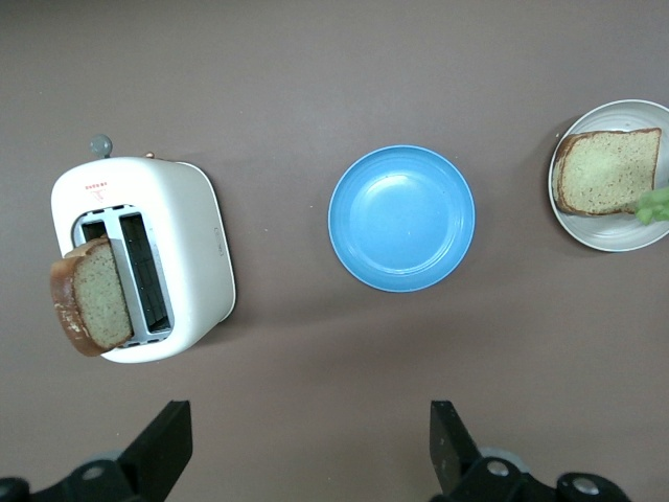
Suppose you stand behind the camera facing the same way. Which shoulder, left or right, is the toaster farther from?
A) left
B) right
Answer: B
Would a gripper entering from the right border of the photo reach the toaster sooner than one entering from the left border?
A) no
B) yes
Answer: A
